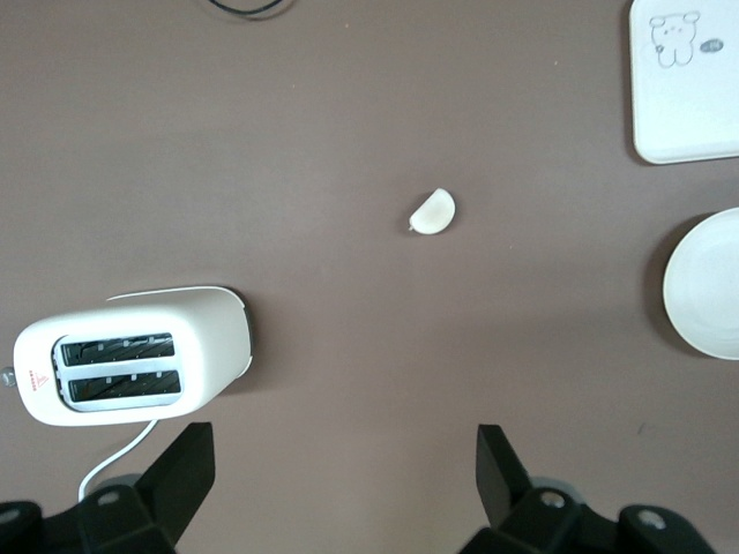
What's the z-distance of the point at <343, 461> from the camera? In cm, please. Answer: I'd estimate 65.5 cm.
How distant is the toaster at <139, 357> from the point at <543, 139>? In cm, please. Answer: It's about 57.2 cm.
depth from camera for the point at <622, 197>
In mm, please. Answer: 594 mm or so.
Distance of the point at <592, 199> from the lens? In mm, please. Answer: I'd say 596 mm.
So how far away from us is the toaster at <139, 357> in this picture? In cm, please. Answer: Somewhere near 51.0 cm.
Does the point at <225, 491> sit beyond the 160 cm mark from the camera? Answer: No
